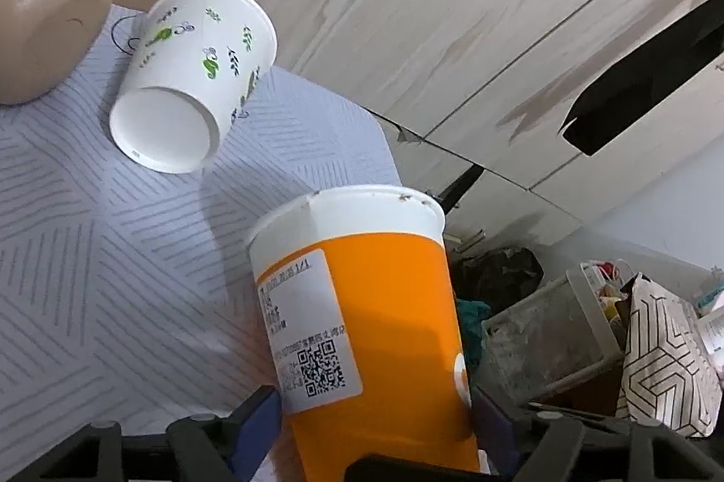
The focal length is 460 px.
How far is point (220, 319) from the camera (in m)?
0.180
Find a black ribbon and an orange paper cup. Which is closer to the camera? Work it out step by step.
Black ribbon: pixel (665, 62), depth ≈ 50.6 cm
Orange paper cup: pixel (350, 265), depth ≈ 14.3 cm
Compare the depths: 14.3 < 50.6
Closer: orange paper cup
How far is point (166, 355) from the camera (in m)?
0.156
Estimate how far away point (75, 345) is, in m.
0.133
